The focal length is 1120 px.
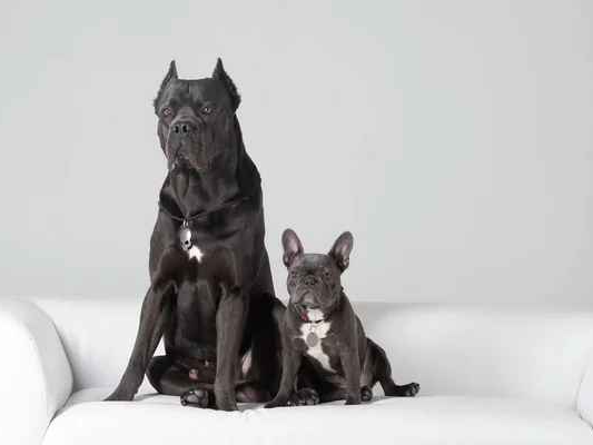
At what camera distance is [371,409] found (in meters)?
3.58

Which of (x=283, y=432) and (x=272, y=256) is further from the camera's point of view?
(x=272, y=256)

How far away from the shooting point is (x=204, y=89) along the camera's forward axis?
12.8 feet

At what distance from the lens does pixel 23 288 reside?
636cm

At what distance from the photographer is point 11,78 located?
6.47 m

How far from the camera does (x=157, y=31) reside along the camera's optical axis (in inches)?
256

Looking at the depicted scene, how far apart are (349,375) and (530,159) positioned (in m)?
2.94

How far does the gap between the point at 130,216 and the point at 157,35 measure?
3.51 ft

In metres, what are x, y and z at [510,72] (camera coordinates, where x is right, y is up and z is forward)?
(1.22, 0.86, 6.44)

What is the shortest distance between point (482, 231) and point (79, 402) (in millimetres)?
2984

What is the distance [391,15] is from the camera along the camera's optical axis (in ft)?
21.3

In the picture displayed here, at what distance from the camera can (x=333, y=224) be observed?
6321 mm

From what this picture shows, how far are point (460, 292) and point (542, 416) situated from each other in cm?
274

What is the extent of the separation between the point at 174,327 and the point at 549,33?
331 centimetres

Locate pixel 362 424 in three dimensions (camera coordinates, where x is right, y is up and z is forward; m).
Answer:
(0.20, -0.63, 3.50)

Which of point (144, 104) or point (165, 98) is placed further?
point (144, 104)

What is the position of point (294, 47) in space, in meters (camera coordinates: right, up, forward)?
(-0.01, 1.01, 6.47)

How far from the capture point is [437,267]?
251 inches

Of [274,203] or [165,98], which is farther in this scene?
[274,203]

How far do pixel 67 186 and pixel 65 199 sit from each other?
0.08 m

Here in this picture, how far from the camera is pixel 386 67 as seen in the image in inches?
254
